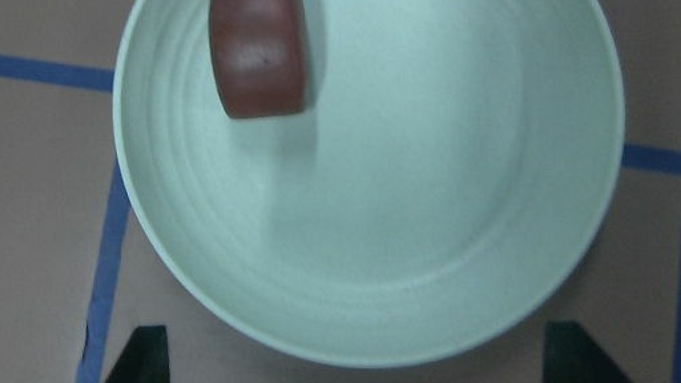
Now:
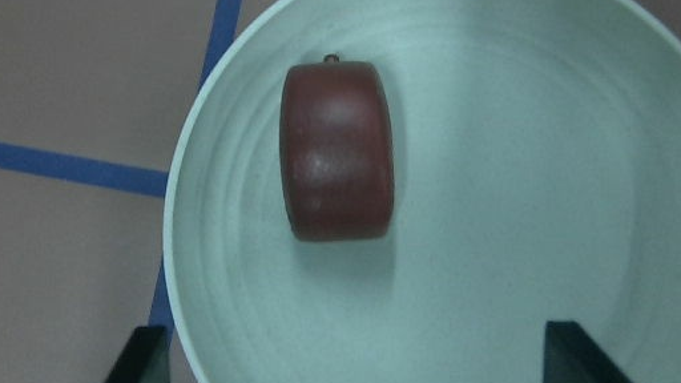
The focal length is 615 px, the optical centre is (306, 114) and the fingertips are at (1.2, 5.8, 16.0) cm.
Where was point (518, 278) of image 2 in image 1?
[422, 148]
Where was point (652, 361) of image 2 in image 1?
[535, 213]
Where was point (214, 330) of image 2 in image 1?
[162, 199]
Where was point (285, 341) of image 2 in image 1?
[224, 207]
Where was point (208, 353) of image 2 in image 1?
[156, 216]
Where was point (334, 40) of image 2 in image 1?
out of view
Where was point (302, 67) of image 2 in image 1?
out of view
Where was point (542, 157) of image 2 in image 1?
[443, 46]
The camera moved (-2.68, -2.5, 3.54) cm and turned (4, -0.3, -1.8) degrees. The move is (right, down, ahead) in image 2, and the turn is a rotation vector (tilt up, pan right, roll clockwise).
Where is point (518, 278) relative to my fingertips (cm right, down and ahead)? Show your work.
Same point in image 1: (422, 148)
Lens distortion: small
With the camera's turn undone = (422, 148) rotated by (-4, 0.3, 1.8) degrees = (424, 195)
Disparity in x = 424 - 518 = -94 px
Pixels from centre = 424 - 306 = 118 px
Depth = (focal length * move right - pixels from centre * move ahead) / disparity = (615 * (-2.68) - 118 * 3.54) / (-94) = (-1648.2 - 417.72) / (-94) = -2065.92 / (-94) = 22.0 cm
Right of the camera = (x - centre x) * depth / focal length = (518 - 306) * 22.0 / 615 = 7.6 cm
Down from the camera = (y - centre y) * depth / focal length = (278 - 114) * 22.0 / 615 = 5.9 cm
Offset = (right, down, depth) - fingertips = (7.6, 5.9, 22.0) - (1.2, 5.8, 16.0) = (6.4, 0.1, 6.0) cm
Would the fingertips close on that exact spot? no
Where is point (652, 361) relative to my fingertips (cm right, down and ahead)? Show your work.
Same point in image 1: (535, 213)
Lens distortion: small
With the camera's turn undone = (535, 213) rotated by (-4, 0.3, 1.8) degrees = (538, 265)
Disparity in x = 538 - 652 = -114 px
Pixels from centre = 538 - 306 = 232 px
Depth = (focal length * move right - pixels from centre * move ahead) / disparity = (615 * (-2.68) - 232 * 3.54) / (-114) = (-1648.2 - 821.28) / (-114) = -2469.48 / (-114) = 21.7 cm
Right of the camera = (x - centre x) * depth / focal length = (652 - 306) * 21.7 / 615 = 12.2 cm
Down from the camera = (y - centre y) * depth / focal length = (361 - 114) * 21.7 / 615 = 8.7 cm
Offset = (right, down, depth) - fingertips = (12.2, 8.7, 21.7) - (1.2, 5.8, 16.0) = (11.0, 2.9, 5.7) cm
Would the fingertips close on that exact spot? no
